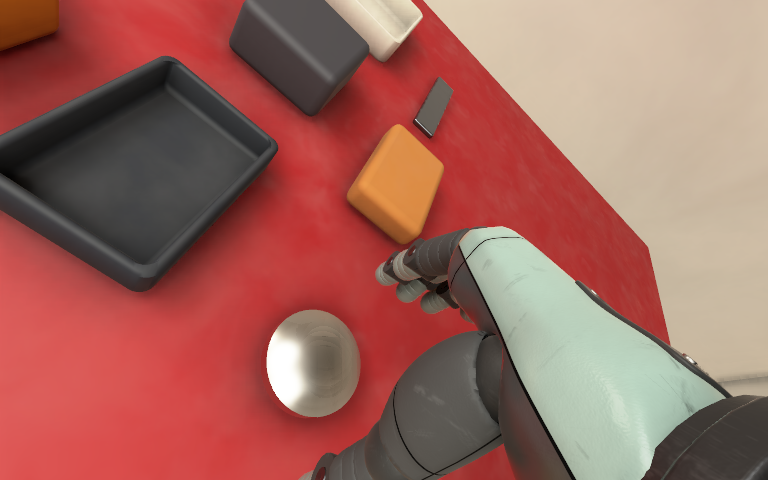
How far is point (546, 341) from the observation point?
0.081 meters

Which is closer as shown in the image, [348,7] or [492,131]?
[348,7]

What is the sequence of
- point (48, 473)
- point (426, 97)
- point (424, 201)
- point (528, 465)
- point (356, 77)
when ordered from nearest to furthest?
point (528, 465) < point (48, 473) < point (424, 201) < point (356, 77) < point (426, 97)

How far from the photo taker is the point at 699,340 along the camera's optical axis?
3.748ft

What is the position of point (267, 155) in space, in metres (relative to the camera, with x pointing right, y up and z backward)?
(-0.079, 0.057, -0.253)

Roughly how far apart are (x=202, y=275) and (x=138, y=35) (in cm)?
18.3

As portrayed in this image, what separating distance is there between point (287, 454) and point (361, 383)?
0.064 m

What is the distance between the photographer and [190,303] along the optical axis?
0.212m

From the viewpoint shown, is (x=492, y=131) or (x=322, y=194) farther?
(x=492, y=131)

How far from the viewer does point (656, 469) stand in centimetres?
5.7

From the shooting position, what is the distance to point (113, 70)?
242 mm

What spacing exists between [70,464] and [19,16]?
0.225 meters

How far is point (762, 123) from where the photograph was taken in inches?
28.17

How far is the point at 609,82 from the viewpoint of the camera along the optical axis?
749 millimetres

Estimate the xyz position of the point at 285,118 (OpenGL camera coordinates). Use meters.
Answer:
(-0.083, 0.103, -0.316)

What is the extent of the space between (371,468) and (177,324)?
144 millimetres

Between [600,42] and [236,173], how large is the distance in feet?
2.488

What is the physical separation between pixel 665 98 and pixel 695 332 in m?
0.780

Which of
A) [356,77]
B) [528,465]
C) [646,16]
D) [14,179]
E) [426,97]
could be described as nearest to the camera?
[528,465]

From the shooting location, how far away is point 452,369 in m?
0.095

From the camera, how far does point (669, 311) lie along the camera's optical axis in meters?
1.102

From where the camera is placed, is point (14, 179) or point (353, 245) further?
point (353, 245)

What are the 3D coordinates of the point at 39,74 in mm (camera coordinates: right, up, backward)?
(-198, 95, -214)
